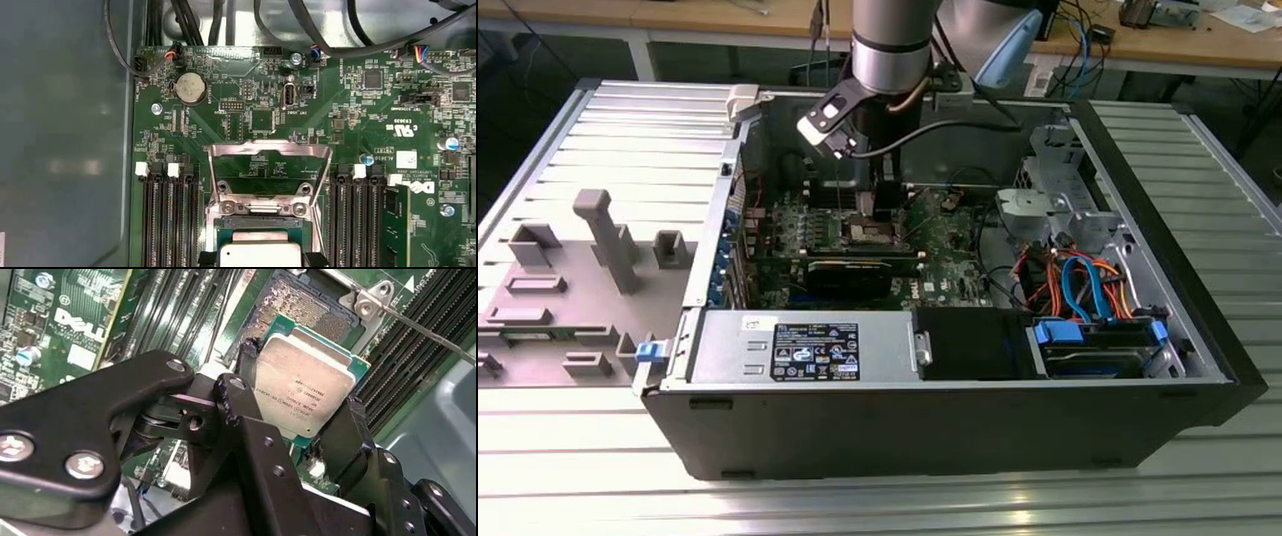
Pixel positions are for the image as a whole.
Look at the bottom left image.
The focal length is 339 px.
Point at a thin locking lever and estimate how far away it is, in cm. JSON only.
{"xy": [428, 334], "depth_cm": 13.4}
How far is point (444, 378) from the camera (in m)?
0.199
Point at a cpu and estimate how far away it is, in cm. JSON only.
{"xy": [304, 385], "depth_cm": 14.4}
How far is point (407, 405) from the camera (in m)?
0.207
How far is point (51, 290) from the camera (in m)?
0.168
